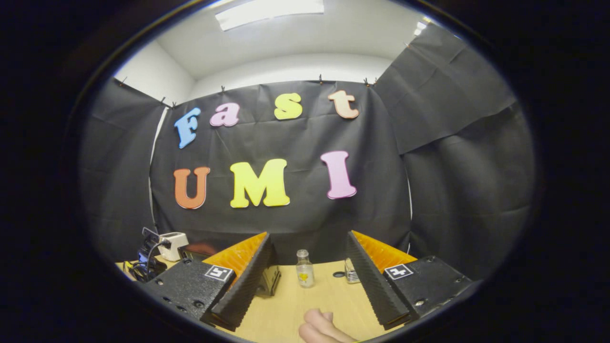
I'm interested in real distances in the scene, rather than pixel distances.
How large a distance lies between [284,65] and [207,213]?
6.056ft

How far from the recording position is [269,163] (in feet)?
2.856

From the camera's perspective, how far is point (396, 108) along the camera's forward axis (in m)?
0.802

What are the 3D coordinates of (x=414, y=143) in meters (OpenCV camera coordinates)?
(0.619, -0.203, 0.704)

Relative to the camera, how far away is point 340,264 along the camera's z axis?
642mm

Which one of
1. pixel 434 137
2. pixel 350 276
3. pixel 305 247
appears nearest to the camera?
pixel 350 276

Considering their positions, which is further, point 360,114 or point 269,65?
point 269,65

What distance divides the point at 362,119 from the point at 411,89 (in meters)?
0.416

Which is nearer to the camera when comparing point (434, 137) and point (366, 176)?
point (434, 137)

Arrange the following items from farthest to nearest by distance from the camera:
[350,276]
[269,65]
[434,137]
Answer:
[269,65] > [434,137] > [350,276]

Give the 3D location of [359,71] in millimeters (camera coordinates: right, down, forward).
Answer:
(603, -1333, 1294)

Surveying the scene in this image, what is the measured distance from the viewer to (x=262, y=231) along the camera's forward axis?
78.3 centimetres

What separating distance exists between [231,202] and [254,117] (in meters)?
0.631

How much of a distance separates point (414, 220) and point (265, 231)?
0.875 m

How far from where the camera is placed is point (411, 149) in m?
0.739

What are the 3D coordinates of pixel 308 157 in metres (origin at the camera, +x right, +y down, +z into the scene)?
(0.009, -0.110, 0.870)

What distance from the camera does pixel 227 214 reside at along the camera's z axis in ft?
2.629

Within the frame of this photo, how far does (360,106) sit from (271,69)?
1.187 metres

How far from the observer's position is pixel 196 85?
1368 millimetres

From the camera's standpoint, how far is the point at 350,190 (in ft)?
2.709

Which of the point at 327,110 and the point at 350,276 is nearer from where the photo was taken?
the point at 350,276

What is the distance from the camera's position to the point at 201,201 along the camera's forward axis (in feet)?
2.660

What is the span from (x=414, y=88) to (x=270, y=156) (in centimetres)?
99.2
